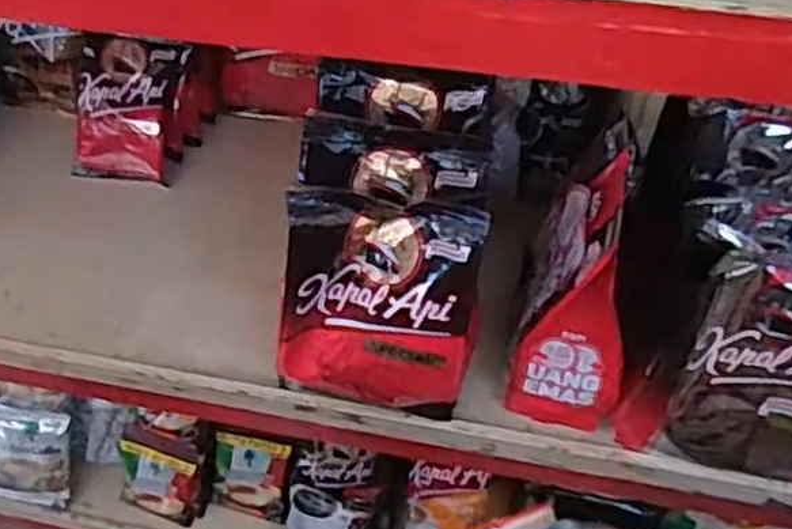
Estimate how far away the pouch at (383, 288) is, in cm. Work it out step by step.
Edges: (429, 200), (406, 410)
Actual size ≈ 14.6 cm
Size in the image = √((429 - 406)² + (410 - 200)²) = 211 px
Focal length ≈ 830 px
Depth = focal length × actual size / size in the image = 830 × 14.6 / 211 = 57.4 cm
